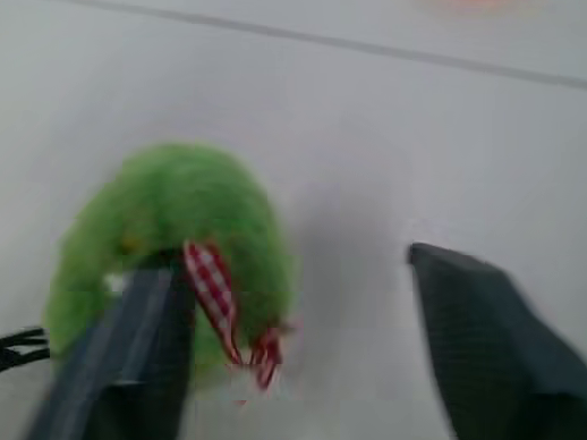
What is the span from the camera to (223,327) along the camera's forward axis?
0.330 ft

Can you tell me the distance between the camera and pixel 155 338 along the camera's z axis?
0.065m

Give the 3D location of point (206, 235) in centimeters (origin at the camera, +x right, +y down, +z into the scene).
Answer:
(-2.0, 0.3, 10.2)

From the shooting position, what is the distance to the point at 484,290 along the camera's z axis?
76mm

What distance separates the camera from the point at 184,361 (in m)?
0.080

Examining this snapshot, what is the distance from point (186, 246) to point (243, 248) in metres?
0.014

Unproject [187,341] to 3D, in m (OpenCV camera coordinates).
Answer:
(-0.020, 0.023, 0.083)

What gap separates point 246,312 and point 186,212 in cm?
2.7

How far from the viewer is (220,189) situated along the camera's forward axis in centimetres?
10.3

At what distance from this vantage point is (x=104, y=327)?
65mm

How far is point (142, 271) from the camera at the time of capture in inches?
3.11

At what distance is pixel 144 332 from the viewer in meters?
0.065

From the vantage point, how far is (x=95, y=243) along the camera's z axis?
0.340 feet

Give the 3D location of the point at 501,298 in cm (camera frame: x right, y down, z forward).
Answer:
(3.4, 1.3, 7.4)

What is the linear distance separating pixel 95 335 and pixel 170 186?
4.5 cm
